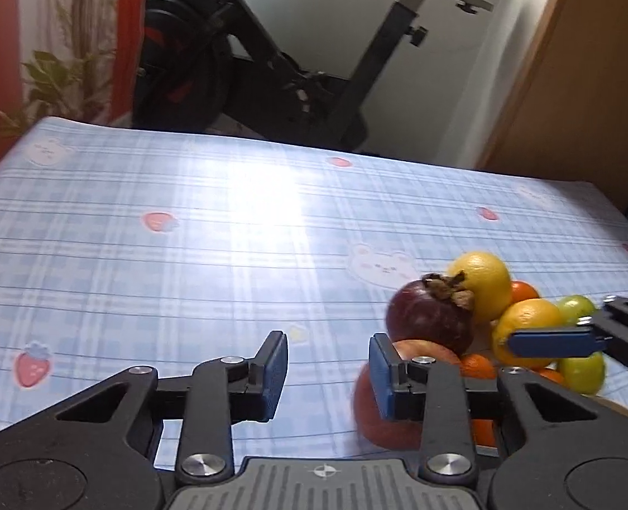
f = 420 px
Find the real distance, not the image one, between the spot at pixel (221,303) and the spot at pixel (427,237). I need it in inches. 8 in.
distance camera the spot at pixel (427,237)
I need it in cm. 40 cm.
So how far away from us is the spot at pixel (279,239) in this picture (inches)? 14 in.
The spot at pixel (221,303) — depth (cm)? 28 cm.
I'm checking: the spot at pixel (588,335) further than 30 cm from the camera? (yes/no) No.
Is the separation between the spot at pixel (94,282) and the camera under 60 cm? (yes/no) Yes.
